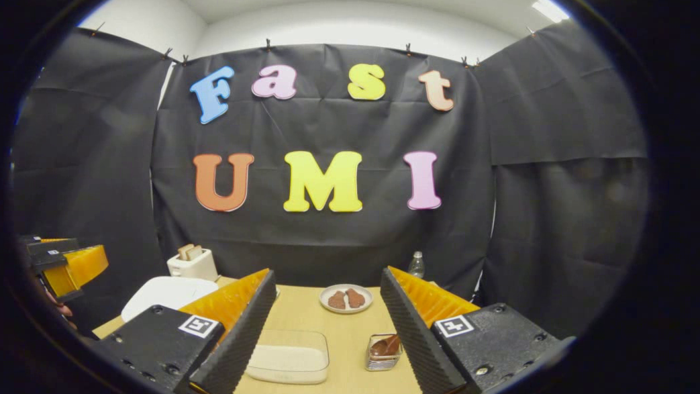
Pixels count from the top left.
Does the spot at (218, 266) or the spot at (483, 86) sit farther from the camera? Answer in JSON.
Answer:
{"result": "spot at (483, 86)"}
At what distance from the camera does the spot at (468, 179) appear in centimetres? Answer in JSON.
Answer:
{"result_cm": 102.4}
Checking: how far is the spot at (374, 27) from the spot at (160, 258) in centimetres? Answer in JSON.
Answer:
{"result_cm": 207.3}
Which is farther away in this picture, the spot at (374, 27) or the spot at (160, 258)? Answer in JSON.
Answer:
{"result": "spot at (374, 27)"}
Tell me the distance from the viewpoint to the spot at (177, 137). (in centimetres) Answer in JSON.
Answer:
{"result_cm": 74.8}
